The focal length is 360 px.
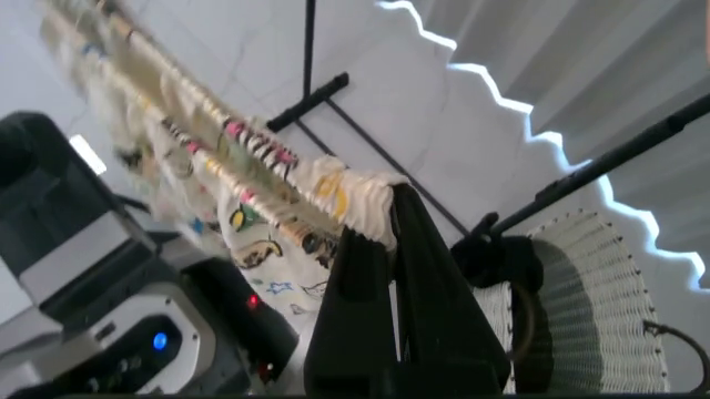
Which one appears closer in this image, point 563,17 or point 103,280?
point 103,280

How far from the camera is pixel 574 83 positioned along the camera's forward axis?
1107 millimetres

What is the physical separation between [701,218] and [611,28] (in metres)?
0.653

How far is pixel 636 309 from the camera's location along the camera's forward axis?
716mm

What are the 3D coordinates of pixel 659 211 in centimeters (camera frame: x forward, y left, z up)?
(116.1, -100.8, -3.3)

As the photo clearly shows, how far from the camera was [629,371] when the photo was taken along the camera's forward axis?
2.318ft

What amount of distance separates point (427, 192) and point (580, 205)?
57.8 cm

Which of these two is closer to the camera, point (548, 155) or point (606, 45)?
point (606, 45)

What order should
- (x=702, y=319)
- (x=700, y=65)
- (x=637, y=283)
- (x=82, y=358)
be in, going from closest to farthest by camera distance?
(x=82, y=358) < (x=637, y=283) < (x=700, y=65) < (x=702, y=319)

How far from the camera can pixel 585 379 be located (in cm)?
79.8

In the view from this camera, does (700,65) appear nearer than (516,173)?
Yes

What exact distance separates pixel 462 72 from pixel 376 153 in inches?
19.99

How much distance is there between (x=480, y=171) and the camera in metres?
1.279

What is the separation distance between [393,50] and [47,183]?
1.226 metres

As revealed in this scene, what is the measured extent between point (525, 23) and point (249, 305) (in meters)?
1.136

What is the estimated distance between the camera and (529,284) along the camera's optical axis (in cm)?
63.5

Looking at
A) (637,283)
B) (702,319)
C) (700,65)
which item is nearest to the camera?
(637,283)

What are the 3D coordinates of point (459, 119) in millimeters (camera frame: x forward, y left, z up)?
(1341, -402, 306)

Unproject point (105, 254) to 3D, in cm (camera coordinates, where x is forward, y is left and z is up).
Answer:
(47.5, 32.9, -7.1)

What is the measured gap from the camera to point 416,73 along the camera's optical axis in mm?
1384

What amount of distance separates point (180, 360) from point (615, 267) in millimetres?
846

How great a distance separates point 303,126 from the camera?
1229 mm

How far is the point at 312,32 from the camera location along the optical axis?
96.4cm
